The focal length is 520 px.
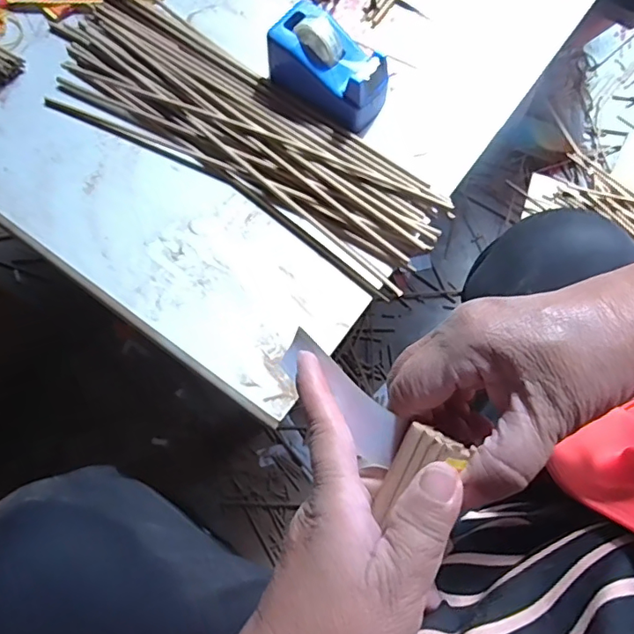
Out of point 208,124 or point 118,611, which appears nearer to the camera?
point 118,611

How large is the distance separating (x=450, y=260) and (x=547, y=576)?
0.716 m

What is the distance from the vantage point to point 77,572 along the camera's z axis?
0.358m

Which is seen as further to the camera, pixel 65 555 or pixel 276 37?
pixel 276 37

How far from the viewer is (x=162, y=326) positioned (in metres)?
0.398

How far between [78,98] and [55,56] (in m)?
0.051

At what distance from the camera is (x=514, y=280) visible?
44.9 centimetres

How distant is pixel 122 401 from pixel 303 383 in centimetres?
64.4

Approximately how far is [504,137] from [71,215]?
30.25 inches

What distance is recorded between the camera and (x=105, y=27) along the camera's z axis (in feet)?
1.572

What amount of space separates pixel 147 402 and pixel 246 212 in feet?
1.550

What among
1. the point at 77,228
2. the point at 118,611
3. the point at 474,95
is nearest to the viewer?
the point at 118,611

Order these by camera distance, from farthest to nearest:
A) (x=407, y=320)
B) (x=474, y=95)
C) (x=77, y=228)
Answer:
(x=407, y=320)
(x=474, y=95)
(x=77, y=228)

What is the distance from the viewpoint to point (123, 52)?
1.544ft

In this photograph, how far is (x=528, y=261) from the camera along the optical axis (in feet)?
1.459

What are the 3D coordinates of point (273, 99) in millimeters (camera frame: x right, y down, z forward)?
(-37, -188, 452)

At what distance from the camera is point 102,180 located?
1.439 feet

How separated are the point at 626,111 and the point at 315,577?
107.8cm

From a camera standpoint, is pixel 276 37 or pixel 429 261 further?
pixel 429 261

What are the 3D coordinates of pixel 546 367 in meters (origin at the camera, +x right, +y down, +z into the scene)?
(0.086, 0.019, 0.196)

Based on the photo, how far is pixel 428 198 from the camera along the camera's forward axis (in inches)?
16.33

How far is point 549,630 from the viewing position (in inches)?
7.57

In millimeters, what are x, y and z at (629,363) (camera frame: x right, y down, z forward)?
(118, 17, 196)
